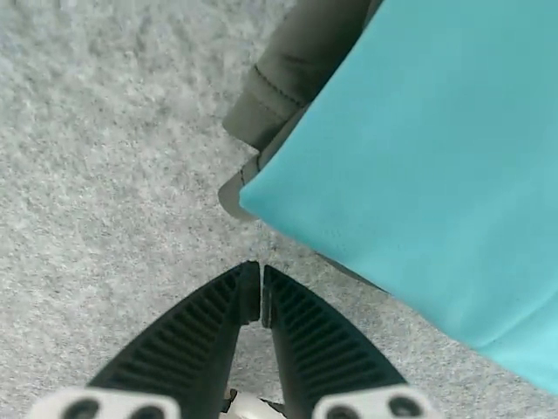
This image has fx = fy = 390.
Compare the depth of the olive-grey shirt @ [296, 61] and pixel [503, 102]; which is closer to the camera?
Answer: Pixel [503, 102]
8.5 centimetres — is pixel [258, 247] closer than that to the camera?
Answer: No
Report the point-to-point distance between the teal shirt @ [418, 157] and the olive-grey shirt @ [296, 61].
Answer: 4.8 centimetres
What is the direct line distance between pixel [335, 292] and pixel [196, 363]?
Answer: 13.3 centimetres
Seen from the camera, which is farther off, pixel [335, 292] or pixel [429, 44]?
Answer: Pixel [335, 292]
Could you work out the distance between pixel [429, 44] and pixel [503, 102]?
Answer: 2.4 centimetres
